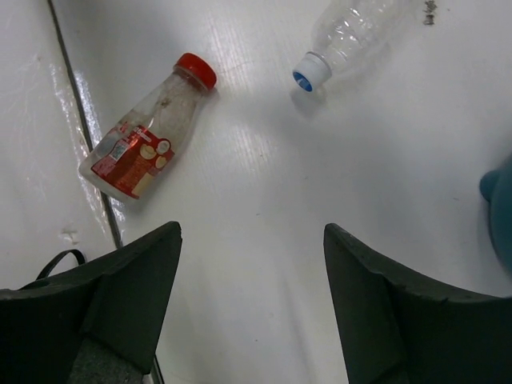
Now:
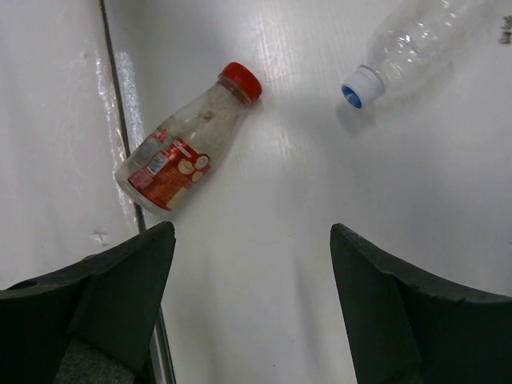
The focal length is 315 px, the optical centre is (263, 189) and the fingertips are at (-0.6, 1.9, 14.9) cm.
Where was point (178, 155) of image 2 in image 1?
[139, 141]
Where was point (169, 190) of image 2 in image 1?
[133, 175]
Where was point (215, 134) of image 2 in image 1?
[174, 120]
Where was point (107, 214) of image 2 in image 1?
[75, 212]
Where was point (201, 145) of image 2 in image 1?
[160, 130]
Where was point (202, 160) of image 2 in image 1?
[163, 145]
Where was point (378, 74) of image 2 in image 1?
[324, 59]
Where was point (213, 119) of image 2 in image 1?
[170, 105]
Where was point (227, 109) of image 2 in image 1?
[183, 96]
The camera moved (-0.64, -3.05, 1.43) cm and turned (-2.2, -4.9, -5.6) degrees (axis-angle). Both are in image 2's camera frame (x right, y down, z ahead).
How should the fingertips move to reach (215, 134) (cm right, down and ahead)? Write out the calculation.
Match in image 1: (174, 120)
Lens distortion: small
With the camera's turn undone = (174, 120) rotated by (2.2, 4.9, 5.6) degrees = (209, 102)
Shift in y = 102 − 134 = -32 px
Pixels from centre = 102 − 189 = -87 px
Depth = (focal length × move down − pixels from centre × move ahead) ÷ shift = (315 × (-3.05) − (-87) × 1.43) ÷ (-32) = (-960.75 − (-124.41)) ÷ (-32) = -836.34 ÷ (-32) = 26.1 cm
Right of the camera = (x − centre x) × depth ÷ focal length = (215 − 263) × 26.1 ÷ 315 = -4.0 cm
Down from the camera = (y − centre y) × depth ÷ focal length = (134 − 189) × 26.1 ÷ 315 = -4.6 cm
Offset = (right, down, depth) − fingertips = (-4.0, -4.6, 26.1) − (-0.6, 1.9, 14.9) = (-3.4, -6.5, 11.2) cm
Would the fingertips close on that exact spot? no
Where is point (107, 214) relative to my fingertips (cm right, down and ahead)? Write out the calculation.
Match in image 1: (75, 212)
Lens distortion: small
With the camera's turn undone = (75, 212) rotated by (2.2, 4.9, 5.6) degrees = (109, 183)
Shift in y = 183 − 214 = -31 px
Pixels from centre = 183 − 189 = -6 px
Depth = (focal length × move down − pixels from centre × move ahead) ÷ shift = (315 × (-3.05) − (-6) × 1.43) ÷ (-31) = (-960.75 − (-8.58)) ÷ (-31) = -952.17 ÷ (-31) = 30.7 cm
Right of the camera = (x − centre x) × depth ÷ focal length = (107 − 263) × 30.7 ÷ 315 = -15.2 cm
Down from the camera = (y − centre y) × depth ÷ focal length = (214 − 189) × 30.7 ÷ 315 = 2.4 cm
Offset = (right, down, depth) − fingertips = (-15.2, 2.4, 30.7) − (-0.6, 1.9, 14.9) = (-14.6, 0.5, 15.8) cm
Would the fingertips close on that exact spot? no
